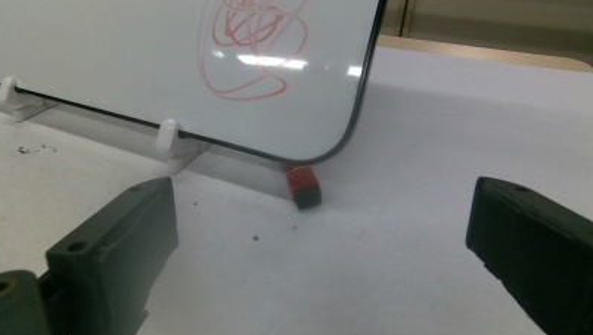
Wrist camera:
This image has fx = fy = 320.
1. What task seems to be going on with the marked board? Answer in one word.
Erasing
2. The small red-and-black block @ (301, 185) vs the spot at (99, 170): is the first one nearer the camera? Yes or no?
yes
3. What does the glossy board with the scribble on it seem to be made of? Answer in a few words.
Glass or glossy plastic
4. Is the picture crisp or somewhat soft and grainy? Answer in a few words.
Somewhat soft and grainy
5. Please tell me the depth of the spot at (143, 78) as seen from the camera. Use a full sentence.
Measured from the camera, the spot at (143, 78) is 0.211m away.
6. depth of the spot at (531, 287)
Use a full sentence.
The spot at (531, 287) has a depth from the camera of 0.071m.
